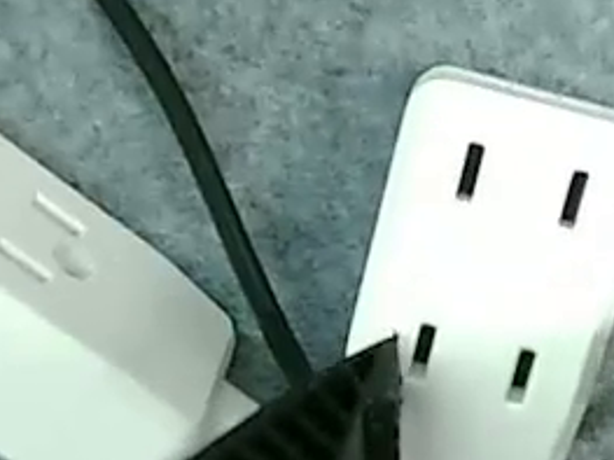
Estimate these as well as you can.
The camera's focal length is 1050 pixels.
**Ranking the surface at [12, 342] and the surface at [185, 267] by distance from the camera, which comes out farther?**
surface at [185, 267]

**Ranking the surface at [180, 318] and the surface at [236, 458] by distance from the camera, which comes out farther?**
surface at [180, 318]

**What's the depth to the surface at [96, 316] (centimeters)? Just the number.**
13

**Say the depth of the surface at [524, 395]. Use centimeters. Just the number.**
12

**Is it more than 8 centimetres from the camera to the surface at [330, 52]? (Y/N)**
Y

